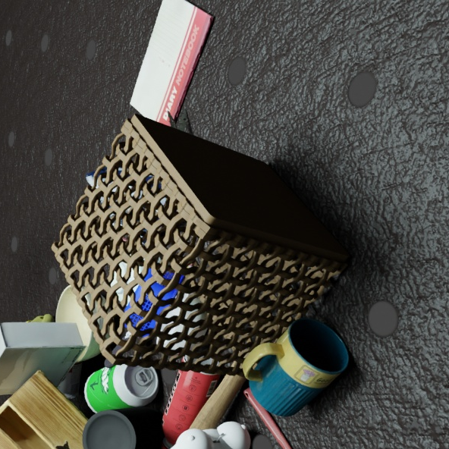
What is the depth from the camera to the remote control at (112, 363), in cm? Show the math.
Edge pixels: (139, 318), (104, 364)
Actual size parallel to the image plane ≈ 10.1 cm
Size in pixels = √((139 − 104)² + (364 − 318)²) = 58 px
Focal length ≈ 700 px
Distance = focal length × actual size / size in pixels = 700 × 10.1 / 58 = 121.9 cm
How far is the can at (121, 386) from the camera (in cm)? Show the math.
Edge pixels: (83, 392), (159, 382)
Actual size parallel to the image plane ≈ 13.6 cm
Size in pixels = √((159 − 83)² + (392 − 382)²) = 77 px
Distance = focal length × actual size / size in pixels = 700 × 13.6 / 77 = 123.6 cm
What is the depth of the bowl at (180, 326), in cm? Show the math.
Edge pixels: (183, 294), (183, 347)
Actual size parallel to the image plane ≈ 8.2 cm
Size in pixels = 347 − 294 = 53 px
Distance = focal length × actual size / size in pixels = 700 × 8.2 / 53 = 108.3 cm
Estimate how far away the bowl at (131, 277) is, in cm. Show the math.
Edge pixels: (142, 265), (128, 306)
Actual size parallel to the image plane ≈ 7.6 cm
Size in pixels = √((142 − 128)² + (306 − 265)²) = 43 px
Distance = focal length × actual size / size in pixels = 700 × 7.6 / 43 = 123.7 cm
